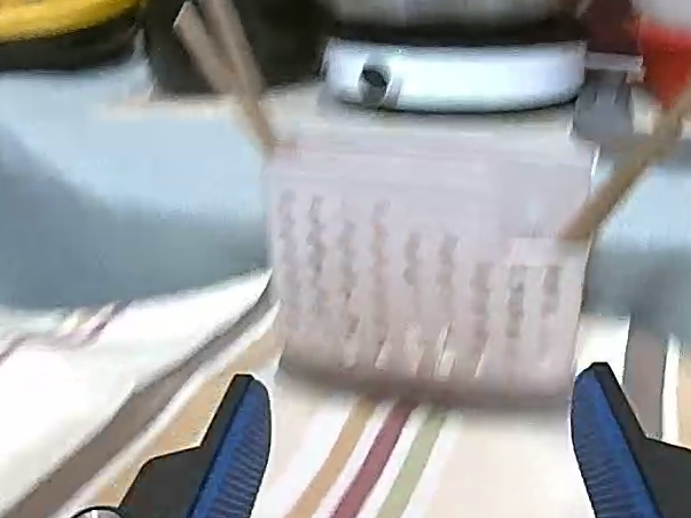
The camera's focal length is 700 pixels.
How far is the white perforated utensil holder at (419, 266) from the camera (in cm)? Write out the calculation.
Physical span: about 18.2 cm
Edges: (270, 253), (585, 271)
Span in the image = sqrt((585 - 270)^2 + (271 - 253)^2) = 316 px
Distance from the camera = focal length * physical span / span in the image = 700 * 18.2 / 316 = 40.3 cm
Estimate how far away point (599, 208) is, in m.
0.342
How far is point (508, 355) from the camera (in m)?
0.391
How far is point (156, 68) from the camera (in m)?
0.737
